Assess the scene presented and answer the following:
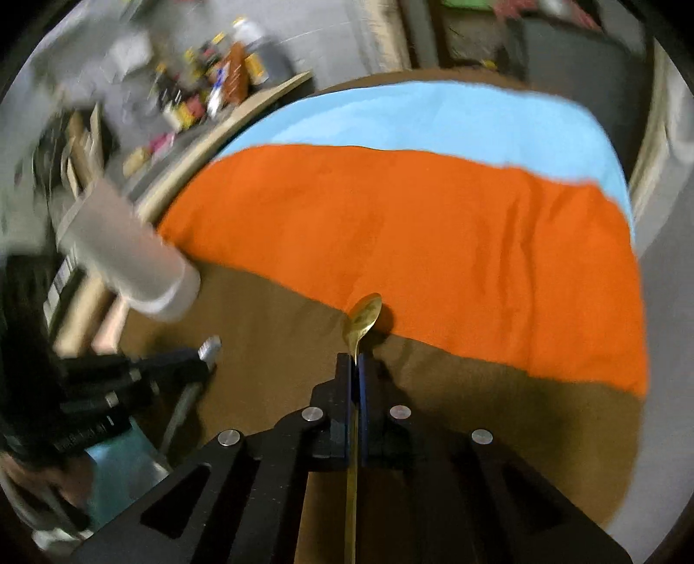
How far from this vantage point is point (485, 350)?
4.62 inches

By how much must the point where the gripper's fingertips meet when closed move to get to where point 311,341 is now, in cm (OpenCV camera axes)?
(-2.2, -0.9, 1.7)

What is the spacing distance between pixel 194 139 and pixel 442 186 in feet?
2.482

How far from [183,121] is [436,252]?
87.8cm

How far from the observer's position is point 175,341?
0.182m

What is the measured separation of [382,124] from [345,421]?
26.3 centimetres

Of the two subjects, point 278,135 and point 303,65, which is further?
point 303,65

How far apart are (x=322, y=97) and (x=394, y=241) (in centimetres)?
29.1

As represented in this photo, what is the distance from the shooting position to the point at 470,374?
113 mm

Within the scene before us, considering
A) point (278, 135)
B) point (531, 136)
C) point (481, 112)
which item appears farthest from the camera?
point (278, 135)

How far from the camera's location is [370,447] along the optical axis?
0.220 ft

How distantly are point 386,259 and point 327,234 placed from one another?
0.159 feet

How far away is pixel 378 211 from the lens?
0.591ft

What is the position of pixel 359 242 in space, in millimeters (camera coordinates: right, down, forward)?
(7, -32, 172)

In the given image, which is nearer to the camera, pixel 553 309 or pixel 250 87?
pixel 553 309

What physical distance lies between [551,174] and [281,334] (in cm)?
23.1

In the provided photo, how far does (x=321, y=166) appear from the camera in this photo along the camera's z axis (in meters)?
0.222

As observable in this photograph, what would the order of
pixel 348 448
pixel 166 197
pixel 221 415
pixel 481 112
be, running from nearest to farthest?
1. pixel 348 448
2. pixel 221 415
3. pixel 481 112
4. pixel 166 197

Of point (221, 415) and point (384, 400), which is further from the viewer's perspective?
point (221, 415)

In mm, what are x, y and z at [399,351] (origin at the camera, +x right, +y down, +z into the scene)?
(25, 29, 129)

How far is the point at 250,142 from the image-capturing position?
0.290 meters

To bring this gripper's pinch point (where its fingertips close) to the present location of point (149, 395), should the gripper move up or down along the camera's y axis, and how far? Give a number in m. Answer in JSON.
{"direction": "down", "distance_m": 0.021}

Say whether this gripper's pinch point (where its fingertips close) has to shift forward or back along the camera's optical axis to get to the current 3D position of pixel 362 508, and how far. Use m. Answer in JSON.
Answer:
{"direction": "back", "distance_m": 0.035}

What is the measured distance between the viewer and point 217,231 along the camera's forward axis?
22.8 centimetres

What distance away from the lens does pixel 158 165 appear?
2.026ft

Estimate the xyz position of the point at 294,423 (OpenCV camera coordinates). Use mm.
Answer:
(-16, 40, 74)

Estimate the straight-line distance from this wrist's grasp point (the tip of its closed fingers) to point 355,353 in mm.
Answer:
11
